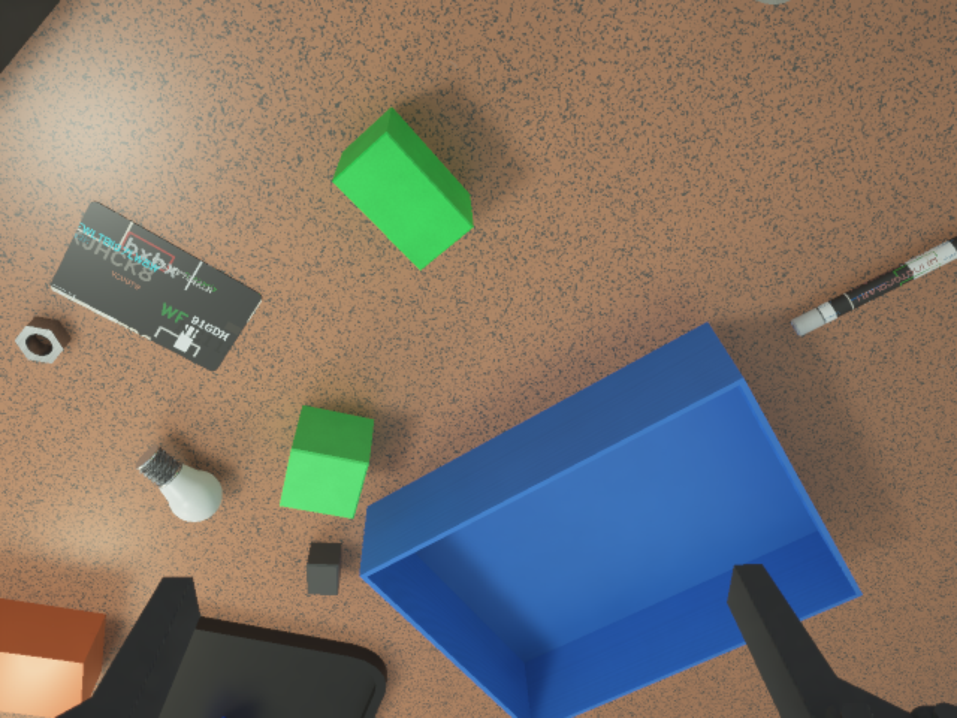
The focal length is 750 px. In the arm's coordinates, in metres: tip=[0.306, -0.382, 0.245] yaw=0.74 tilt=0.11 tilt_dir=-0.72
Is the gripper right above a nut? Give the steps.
Nut: pixel (38, 347)
Going straight down, the gripper lands at: (450, 237)
Error right in the image ≈ -0.204 m
Error up in the image ≈ -0.070 m
Image right, in the arm's axes = (cos(yaw), sin(yaw)) = (cos(0.74), sin(0.74)) = (0.738, 0.674)
Image up, in the arm's axes = (-sin(yaw), cos(yaw)) = (-0.674, 0.738)
Move = error right · image right + error up · image up = -0.204 · (0.738, 0.674) + (-0.070) · (-0.674, 0.738) = (-0.103, -0.189) m
Target = tip + move = (0.306, -0.382) + (-0.103, -0.189) = (0.203, -0.571) m
Distance to move = √((-0.103)² + (-0.189)²) = 0.215 m
Lined up (within 0.02 m)? 0.215 ≥ 0.02, so no
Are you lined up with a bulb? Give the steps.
Bulb: pixel (181, 485)
Going straight down, the gripper lands at: (450, 237)
Error right in the image ≈ -0.145 m
Error up in the image ≈ -0.147 m
Image right, in the arm's axes = (cos(yaw), sin(yaw)) = (cos(0.74), sin(0.74)) = (0.738, 0.674)
Image up, in the arm's axes = (-sin(yaw), cos(yaw)) = (-0.674, 0.738)
Move = error right · image right + error up · image up = -0.145 · (0.738, 0.674) + (-0.147) · (-0.674, 0.738) = (-0.008, -0.206) m
Target = tip + move = (0.306, -0.382) + (-0.008, -0.206) = (0.298, -0.588) m
Distance to move = √((-0.008)² + (-0.206)²) = 0.206 m
Lined up (within 0.02 m)? 0.206 ≥ 0.02, so no
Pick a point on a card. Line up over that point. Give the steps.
Card: pixel (154, 287)
Going straight down, the gripper lands at: (450, 237)
Error right in the image ≈ -0.143 m
Error up in the image ≈ -0.040 m
Image right, in the arm's axes = (cos(yaw), sin(yaw)) = (cos(0.74), sin(0.74)) = (0.738, 0.674)
Image up, in the arm's axes = (-sin(yaw), cos(yaw)) = (-0.674, 0.738)
Move = error right · image right + error up · image up = -0.143 · (0.738, 0.674) + (-0.040) · (-0.674, 0.738) = (-0.079, -0.126) m
Target = tip + move = (0.306, -0.382) + (-0.079, -0.126) = (0.227, -0.508) m
Distance to move = √((-0.079)² + (-0.126)²) = 0.149 m
Lined up already (within 0.02 m)? 0.149 ≥ 0.02, so no
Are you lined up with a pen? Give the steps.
Pen: pixel (877, 287)
Going straight down, the gripper lands at: (450, 237)
Error right in the image ≈ 0.211 m
Error up in the image ≈ -0.043 m
Image right, in the arm's axes = (cos(yaw), sin(yaw)) = (cos(0.74), sin(0.74)) = (0.738, 0.674)
Image up, in the arm's axes = (-sin(yaw), cos(yaw)) = (-0.674, 0.738)
Move = error right · image right + error up · image up = 0.211 · (0.738, 0.674) + (-0.043) · (-0.674, 0.738) = (0.185, 0.110) m
Target = tip + move = (0.306, -0.382) + (0.185, 0.110) = (0.491, -0.272) m
Distance to move = √(0.185² + 0.110²) = 0.215 m
Lined up (within 0.02 m)? 0.215 ≥ 0.02, so no
